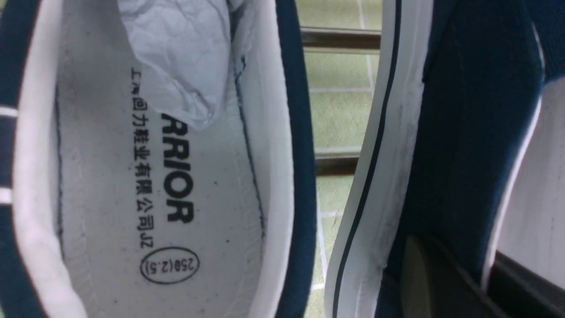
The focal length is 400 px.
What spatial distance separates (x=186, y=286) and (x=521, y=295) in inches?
3.45

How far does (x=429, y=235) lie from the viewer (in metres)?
0.110

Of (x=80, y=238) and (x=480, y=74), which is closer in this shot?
(x=480, y=74)

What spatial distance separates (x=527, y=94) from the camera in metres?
0.083

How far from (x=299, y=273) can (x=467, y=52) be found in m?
0.064

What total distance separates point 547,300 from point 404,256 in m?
0.042

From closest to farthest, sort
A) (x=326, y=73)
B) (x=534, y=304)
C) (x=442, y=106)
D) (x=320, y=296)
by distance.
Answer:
(x=534, y=304) → (x=442, y=106) → (x=320, y=296) → (x=326, y=73)

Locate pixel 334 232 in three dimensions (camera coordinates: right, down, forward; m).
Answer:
(0.030, 0.041, 0.239)

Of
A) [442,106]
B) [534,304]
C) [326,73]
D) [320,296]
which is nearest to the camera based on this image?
[534,304]

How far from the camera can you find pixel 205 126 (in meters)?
0.133

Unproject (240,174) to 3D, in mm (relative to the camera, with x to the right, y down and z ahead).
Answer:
(-15, 4, 132)

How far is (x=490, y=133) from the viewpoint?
90mm

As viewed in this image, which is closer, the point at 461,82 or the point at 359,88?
the point at 461,82

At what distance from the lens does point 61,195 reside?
0.115 m

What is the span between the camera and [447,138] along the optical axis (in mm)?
101

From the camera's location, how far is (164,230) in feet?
0.402

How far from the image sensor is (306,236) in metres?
0.096

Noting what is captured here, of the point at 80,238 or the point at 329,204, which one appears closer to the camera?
the point at 80,238

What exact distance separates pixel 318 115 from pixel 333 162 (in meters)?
0.088

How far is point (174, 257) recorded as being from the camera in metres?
0.121

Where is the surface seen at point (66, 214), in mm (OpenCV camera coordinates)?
(-62, 15, 115)

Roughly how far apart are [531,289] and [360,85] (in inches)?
7.87

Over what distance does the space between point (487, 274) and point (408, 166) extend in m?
0.034
